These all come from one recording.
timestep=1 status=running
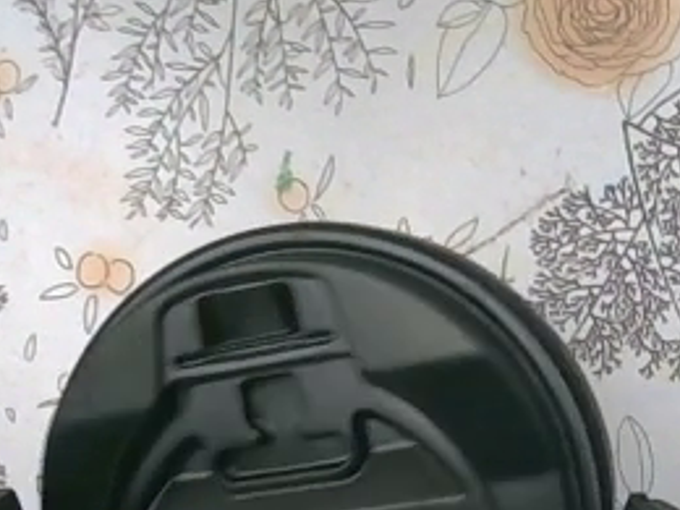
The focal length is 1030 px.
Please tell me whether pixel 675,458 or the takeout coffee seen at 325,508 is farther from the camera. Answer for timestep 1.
pixel 675,458

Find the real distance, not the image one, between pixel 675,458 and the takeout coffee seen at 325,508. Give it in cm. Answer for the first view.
13.4

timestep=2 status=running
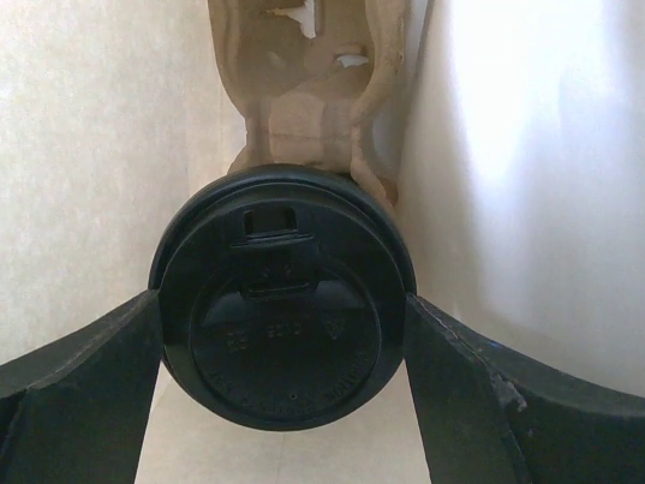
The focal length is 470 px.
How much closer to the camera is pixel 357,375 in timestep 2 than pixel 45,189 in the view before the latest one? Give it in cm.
13.5

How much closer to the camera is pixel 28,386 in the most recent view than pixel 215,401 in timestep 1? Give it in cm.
7.6

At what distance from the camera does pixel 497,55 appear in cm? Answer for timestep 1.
26.1

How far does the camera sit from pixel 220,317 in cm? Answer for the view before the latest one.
14.8

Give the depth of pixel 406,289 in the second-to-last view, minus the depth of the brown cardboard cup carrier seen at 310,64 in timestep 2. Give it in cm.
-9.6

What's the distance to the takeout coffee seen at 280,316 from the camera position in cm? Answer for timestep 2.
14.3

